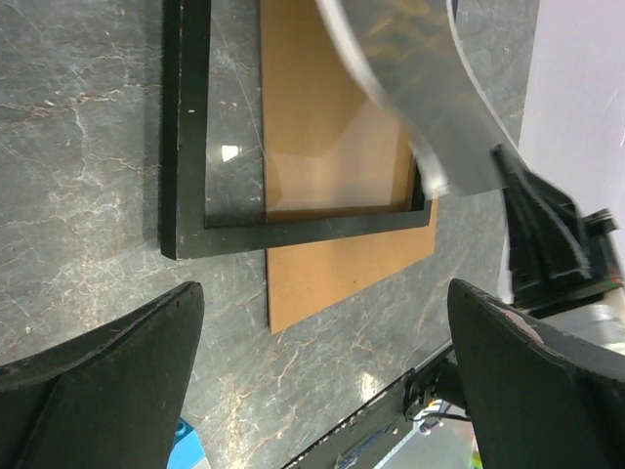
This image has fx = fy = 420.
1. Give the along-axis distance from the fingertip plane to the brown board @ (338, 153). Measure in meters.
Close to 0.234 meters.
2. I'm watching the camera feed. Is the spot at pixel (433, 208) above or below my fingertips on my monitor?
In the image, the spot at pixel (433, 208) is above the fingertips.
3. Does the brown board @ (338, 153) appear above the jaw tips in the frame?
Yes.
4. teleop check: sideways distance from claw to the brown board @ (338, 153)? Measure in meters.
Roughly 0.012 meters right for the brown board @ (338, 153).
